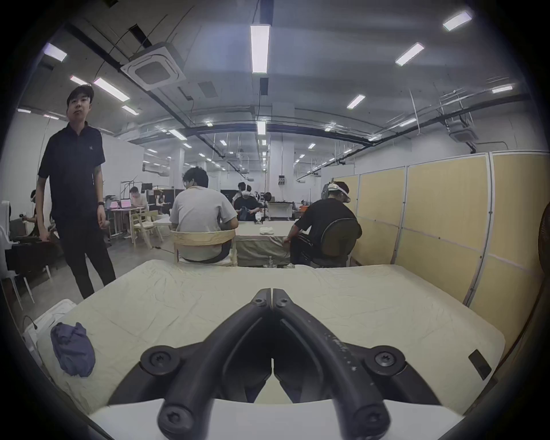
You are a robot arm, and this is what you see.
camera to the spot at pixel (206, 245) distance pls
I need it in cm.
108.4 cm
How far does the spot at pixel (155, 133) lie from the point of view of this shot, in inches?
206.6 in
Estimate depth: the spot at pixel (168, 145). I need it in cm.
631.0 cm
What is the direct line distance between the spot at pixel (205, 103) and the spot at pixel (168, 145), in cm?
271.3 cm
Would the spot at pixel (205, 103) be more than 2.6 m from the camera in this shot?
yes
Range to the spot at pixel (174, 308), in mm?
555 mm
